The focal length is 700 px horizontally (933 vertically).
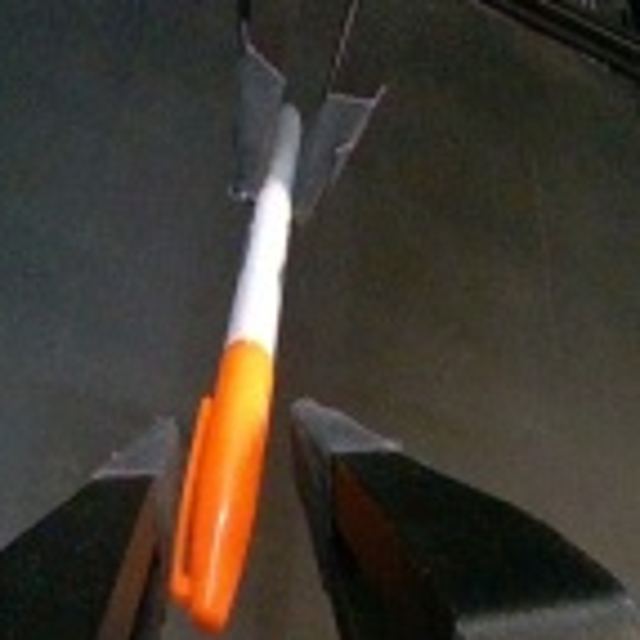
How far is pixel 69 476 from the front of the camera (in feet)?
0.954

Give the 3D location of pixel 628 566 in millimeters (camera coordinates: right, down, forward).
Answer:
(162, 98, 395)

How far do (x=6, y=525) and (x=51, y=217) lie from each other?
0.413 ft

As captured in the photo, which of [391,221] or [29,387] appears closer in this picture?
[29,387]

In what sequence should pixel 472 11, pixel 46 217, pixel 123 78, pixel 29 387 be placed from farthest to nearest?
1. pixel 472 11
2. pixel 123 78
3. pixel 46 217
4. pixel 29 387

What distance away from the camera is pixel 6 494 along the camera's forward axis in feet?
0.906

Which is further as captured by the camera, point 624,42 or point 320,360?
point 624,42

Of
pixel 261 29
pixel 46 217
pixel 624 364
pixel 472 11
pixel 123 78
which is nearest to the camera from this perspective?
pixel 261 29

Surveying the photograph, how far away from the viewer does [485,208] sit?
0.481 meters

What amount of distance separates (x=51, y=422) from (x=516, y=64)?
1.405 feet

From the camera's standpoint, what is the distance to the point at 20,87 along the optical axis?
14.60 inches

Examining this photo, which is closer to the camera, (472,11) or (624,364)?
(624,364)

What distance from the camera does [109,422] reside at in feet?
1.013

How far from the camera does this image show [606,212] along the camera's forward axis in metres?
0.533

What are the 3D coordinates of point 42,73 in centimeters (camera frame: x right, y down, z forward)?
(-15.7, -10.5, 38.2)

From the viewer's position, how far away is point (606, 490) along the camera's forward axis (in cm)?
41.3

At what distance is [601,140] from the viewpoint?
0.573 meters

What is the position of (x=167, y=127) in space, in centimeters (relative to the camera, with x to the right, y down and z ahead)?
(-8.8, -8.4, 40.1)

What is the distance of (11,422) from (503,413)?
262mm

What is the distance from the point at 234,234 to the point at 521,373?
6.99 inches

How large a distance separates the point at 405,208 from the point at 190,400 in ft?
0.604

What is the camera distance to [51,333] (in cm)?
31.5

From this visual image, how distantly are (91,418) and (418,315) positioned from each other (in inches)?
7.66
